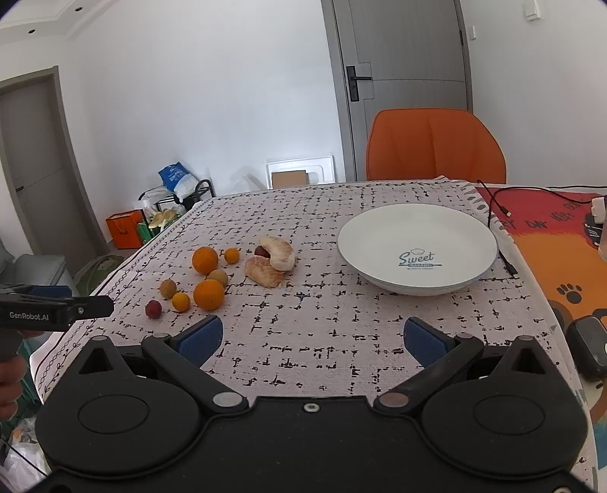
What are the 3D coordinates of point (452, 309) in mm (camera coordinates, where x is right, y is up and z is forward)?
(151, -63, 274)

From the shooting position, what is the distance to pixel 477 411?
1.83 inches

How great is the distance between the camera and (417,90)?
4.890 feet

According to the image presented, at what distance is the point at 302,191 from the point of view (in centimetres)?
65.5

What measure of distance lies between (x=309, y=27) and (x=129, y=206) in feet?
7.120

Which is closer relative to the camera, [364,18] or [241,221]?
[241,221]

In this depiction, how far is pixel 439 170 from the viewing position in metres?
0.848

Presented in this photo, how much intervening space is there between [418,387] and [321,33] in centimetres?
193.4

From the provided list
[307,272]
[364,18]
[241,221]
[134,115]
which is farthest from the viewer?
[134,115]

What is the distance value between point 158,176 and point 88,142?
1.002m

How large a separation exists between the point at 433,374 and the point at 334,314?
0.239m

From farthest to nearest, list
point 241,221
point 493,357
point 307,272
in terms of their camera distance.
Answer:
1. point 241,221
2. point 307,272
3. point 493,357

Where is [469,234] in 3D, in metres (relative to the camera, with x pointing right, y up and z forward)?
(0.218, 0.023, 0.350)

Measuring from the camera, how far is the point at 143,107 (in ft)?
5.829

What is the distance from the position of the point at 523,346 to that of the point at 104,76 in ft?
9.530

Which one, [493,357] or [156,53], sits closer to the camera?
[493,357]

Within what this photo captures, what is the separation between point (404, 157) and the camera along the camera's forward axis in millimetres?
819

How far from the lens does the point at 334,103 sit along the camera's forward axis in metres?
1.638

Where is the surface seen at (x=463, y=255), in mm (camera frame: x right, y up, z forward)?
(200, -7, 335)

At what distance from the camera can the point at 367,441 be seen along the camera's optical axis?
4.4 cm

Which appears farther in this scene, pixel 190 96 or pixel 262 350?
pixel 190 96

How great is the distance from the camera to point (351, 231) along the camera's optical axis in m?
0.388

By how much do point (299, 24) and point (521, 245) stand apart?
1806mm
